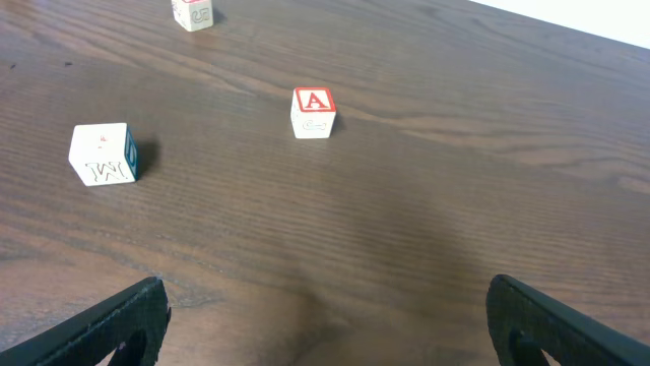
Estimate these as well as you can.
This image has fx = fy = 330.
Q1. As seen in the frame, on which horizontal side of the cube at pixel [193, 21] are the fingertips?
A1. Right

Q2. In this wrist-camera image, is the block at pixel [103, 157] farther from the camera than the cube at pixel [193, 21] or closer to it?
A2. Closer

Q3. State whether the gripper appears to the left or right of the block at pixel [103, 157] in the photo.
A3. Right

